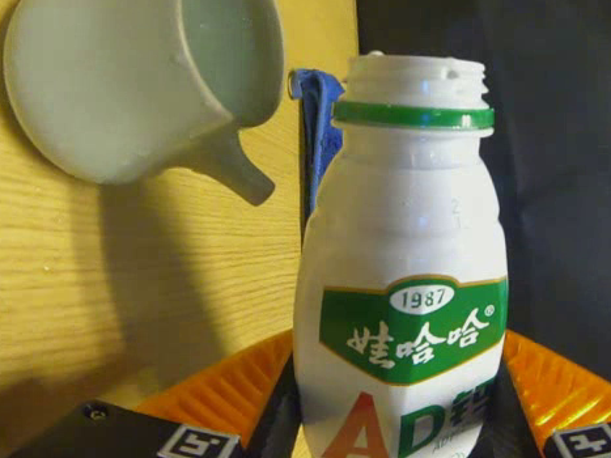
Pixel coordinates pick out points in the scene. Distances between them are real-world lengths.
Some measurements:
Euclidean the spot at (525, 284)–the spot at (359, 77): 39.7 cm
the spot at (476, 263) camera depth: 8.1 cm
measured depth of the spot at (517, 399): 8.7 cm
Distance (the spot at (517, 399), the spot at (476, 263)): 4.5 cm
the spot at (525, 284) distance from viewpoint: 39.4 cm
